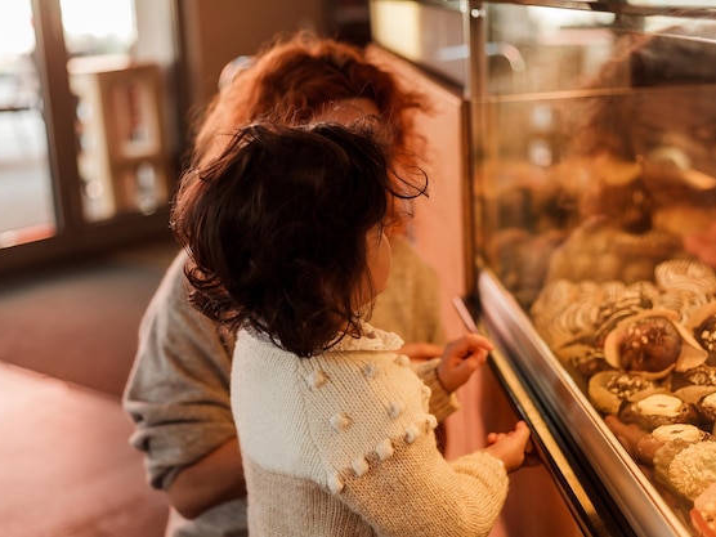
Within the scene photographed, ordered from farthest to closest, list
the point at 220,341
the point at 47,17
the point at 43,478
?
the point at 47,17 → the point at 43,478 → the point at 220,341

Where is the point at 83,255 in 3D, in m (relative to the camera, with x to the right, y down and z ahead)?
(-1.47, -0.07, 5.10)

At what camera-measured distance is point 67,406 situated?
3494 mm

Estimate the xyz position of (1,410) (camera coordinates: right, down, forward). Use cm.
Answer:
(-130, 52, 349)

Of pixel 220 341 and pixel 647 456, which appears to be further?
pixel 220 341

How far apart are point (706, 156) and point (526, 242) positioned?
40cm

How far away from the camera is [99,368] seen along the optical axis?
377 centimetres

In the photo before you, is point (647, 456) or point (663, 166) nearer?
point (647, 456)

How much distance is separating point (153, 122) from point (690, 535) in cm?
474

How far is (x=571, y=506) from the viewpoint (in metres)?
1.15

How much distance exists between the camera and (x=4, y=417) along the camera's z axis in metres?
3.43

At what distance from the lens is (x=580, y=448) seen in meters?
1.27

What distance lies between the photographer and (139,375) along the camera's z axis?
1428 mm

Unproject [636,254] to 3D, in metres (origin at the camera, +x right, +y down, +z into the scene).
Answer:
(0.52, -0.03, 1.81)

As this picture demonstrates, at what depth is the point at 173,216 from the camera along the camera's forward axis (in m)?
1.07

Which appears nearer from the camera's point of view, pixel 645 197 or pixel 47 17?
pixel 645 197

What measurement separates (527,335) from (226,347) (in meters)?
0.52

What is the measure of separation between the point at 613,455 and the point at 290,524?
0.40 m

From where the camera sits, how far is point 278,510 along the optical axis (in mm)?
1045

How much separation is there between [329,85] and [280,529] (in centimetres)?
67

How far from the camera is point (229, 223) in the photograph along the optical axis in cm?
92

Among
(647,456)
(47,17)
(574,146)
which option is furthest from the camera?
(47,17)

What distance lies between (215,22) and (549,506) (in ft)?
14.7
